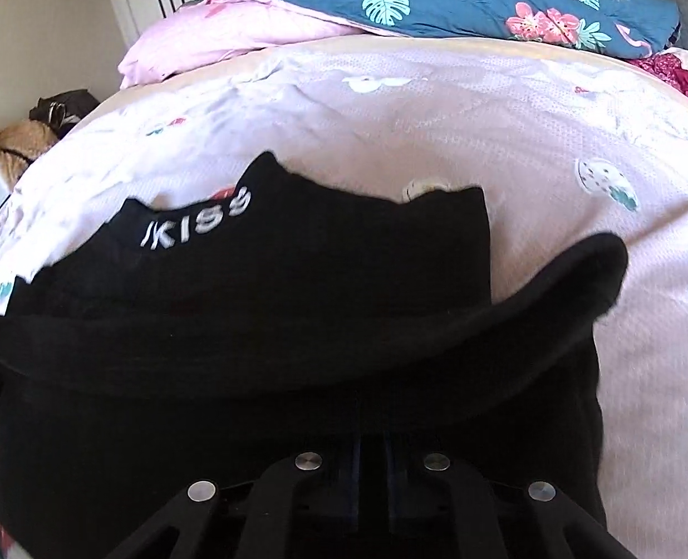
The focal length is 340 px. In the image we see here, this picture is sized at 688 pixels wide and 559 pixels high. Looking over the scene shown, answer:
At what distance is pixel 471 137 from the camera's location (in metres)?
0.247

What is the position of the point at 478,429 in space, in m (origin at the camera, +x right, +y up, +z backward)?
(0.048, -0.054, -0.108)

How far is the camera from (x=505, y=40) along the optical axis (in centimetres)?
57.8

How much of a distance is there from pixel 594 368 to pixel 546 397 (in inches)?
1.27

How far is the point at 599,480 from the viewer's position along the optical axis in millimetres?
89

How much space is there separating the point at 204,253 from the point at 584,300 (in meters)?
0.200

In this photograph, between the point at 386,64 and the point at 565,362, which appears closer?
the point at 565,362

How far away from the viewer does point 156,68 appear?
80.5 cm

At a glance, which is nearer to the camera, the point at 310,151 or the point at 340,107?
the point at 310,151

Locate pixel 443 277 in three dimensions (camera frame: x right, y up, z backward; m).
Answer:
(0.045, 0.001, -0.150)

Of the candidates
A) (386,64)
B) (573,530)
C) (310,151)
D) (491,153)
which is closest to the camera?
(573,530)

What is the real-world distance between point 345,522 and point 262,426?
6.6 centimetres

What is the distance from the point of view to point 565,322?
0.103 metres

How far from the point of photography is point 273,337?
149 mm

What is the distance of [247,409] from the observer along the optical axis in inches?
5.02

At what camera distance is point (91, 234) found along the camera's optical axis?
0.260 metres

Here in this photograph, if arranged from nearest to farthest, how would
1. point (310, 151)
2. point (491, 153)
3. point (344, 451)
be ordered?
1. point (344, 451)
2. point (491, 153)
3. point (310, 151)

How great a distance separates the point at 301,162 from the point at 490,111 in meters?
0.181

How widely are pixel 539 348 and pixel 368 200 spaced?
0.131 meters

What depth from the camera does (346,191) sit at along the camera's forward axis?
0.209 meters

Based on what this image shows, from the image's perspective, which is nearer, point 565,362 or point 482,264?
point 565,362

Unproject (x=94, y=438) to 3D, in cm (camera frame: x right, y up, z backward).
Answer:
(-13.2, -7.7, -12.8)

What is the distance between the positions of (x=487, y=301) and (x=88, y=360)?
22.2 centimetres
